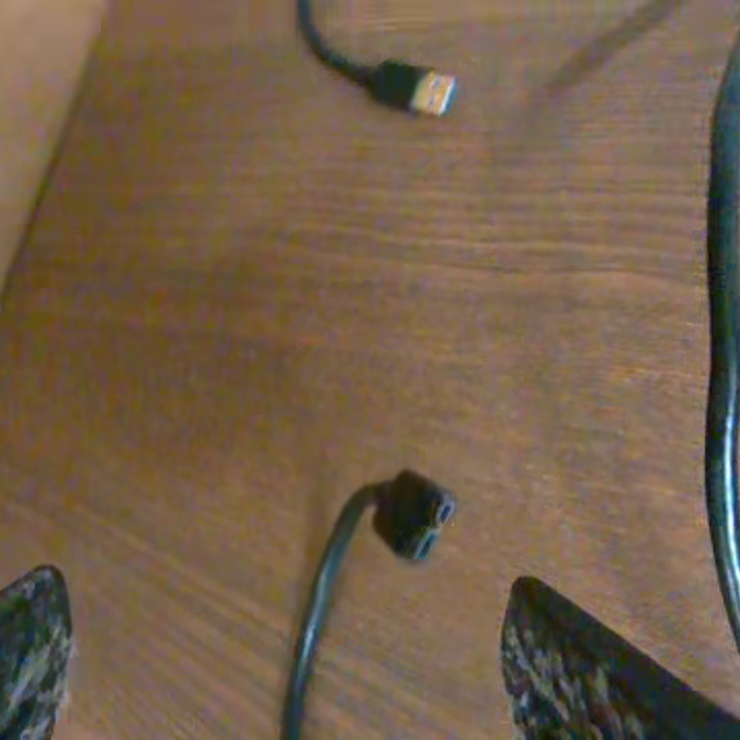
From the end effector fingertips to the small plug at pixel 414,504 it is 115 millimetres.
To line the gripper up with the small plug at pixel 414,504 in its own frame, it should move 36 millimetres to the right and 54 millimetres down.
